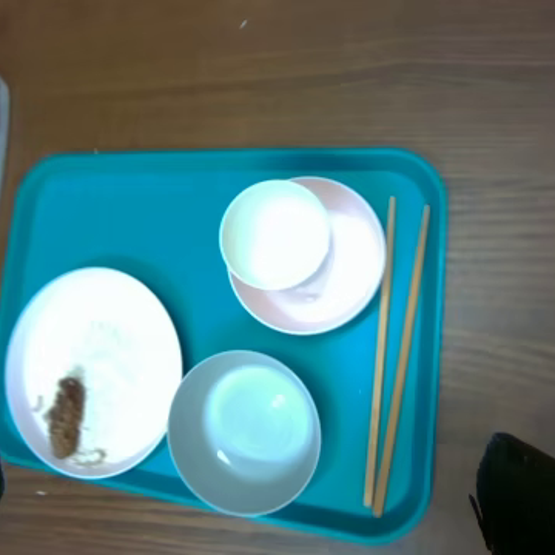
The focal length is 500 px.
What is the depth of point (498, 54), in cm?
40.1
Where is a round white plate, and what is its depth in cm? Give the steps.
Pixel: (93, 333)
Edges: (61, 471), (121, 273)
Apparent size = sqrt((121 - 61)**2 + (471 - 273)**2) = 207 px
Real size ~ 18.6 cm
Distance from the camera = focal length * real size / apparent size = 500 * 18.6 / 207 = 44.9 cm
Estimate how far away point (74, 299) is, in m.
0.481
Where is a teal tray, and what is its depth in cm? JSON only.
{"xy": [116, 210], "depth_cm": 49.6}
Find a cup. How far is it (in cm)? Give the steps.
Pixel: (275, 236)
Edges: (221, 229), (330, 241)
Apparent size = sqrt((330 - 221)**2 + (241 - 229)**2) = 110 px
Real size ~ 7.7 cm
Distance from the camera = focal length * real size / apparent size = 500 * 7.7 / 110 = 35.0 cm
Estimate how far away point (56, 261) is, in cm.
51.0
